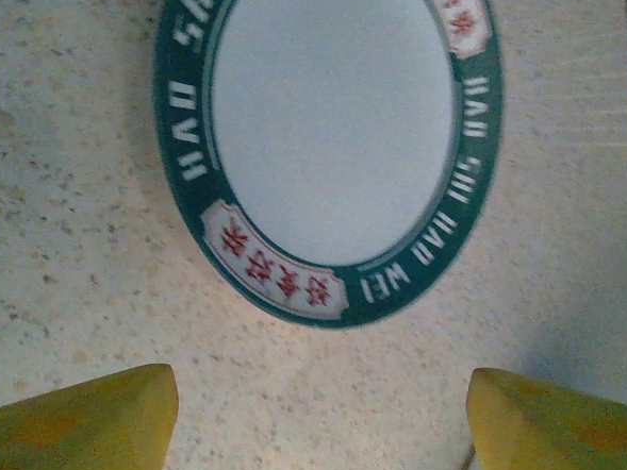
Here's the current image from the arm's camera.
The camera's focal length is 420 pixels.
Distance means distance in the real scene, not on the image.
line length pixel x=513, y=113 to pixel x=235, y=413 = 0.235 meters
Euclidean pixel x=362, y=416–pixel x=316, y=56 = 0.181 meters
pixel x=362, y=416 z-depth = 0.223 meters
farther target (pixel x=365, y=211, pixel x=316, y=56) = Pixel x=365, y=211
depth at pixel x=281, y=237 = 0.166 meters
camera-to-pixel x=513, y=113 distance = 0.258 meters
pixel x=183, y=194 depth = 0.130 meters
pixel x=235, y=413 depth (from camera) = 0.175 meters
